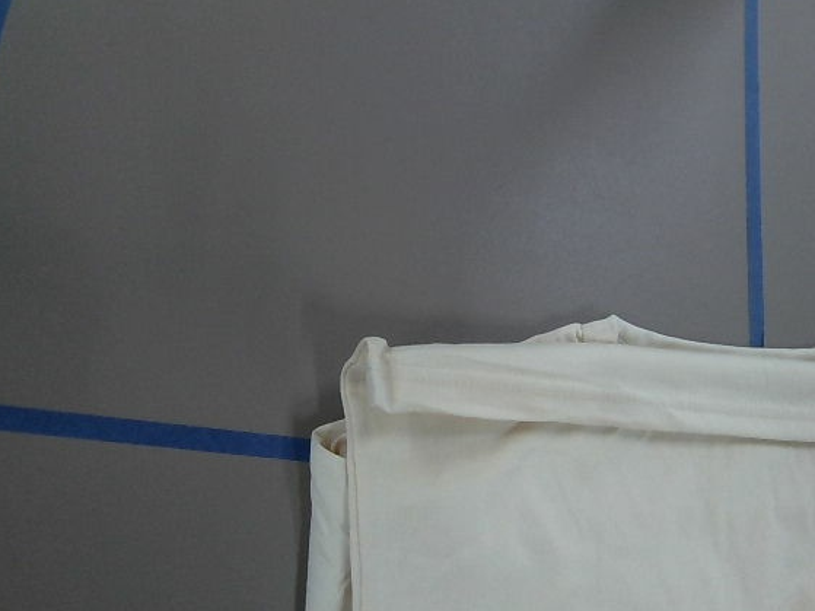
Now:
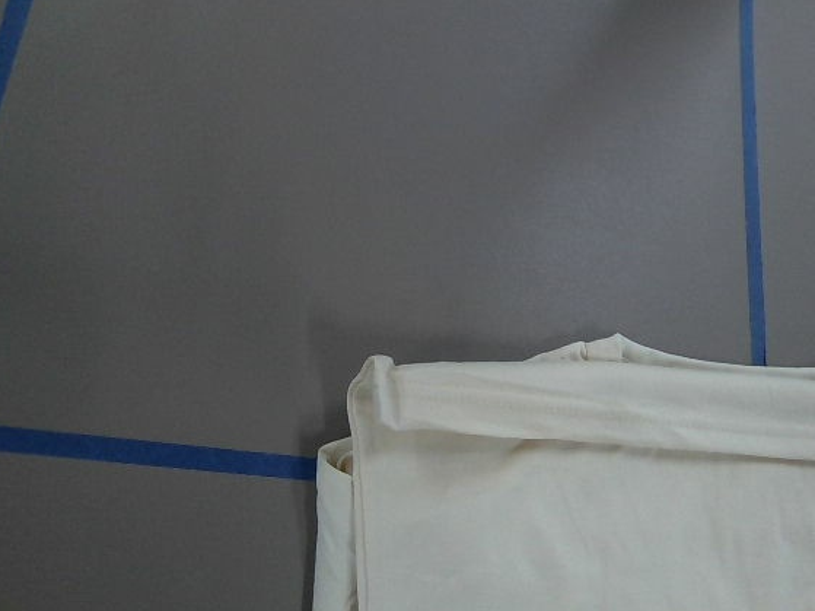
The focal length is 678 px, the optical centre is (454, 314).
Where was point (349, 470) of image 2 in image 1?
[342, 452]
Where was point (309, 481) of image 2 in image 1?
[303, 463]
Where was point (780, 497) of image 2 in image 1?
[774, 479]
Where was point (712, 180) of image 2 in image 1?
[711, 159]
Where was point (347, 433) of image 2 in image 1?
[341, 416]
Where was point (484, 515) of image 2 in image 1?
[479, 496]
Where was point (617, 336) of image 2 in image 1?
[613, 317]
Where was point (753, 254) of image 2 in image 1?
[751, 235]
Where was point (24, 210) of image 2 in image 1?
[10, 188]
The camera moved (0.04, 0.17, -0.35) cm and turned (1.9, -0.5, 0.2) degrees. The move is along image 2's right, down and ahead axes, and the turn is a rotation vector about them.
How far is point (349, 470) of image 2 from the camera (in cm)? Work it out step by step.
Same point in image 1: (342, 452)
Lens distortion: small
With the camera's turn undone = (342, 452) rotated by (-1.9, 0.5, -0.2) degrees = (348, 476)
Shift in y = 476 − 470 = 6 px, too small to triangulate
Estimated depth ≈ 29.7 cm
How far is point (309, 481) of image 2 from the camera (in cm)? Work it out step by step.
Same point in image 1: (303, 463)
Lens distortion: small
With the camera's turn undone = (303, 463) rotated by (-1.9, 0.5, -0.2) degrees = (309, 487)
Shift in y = 487 − 481 = 6 px, too small to triangulate
Estimated depth ≈ 29.9 cm
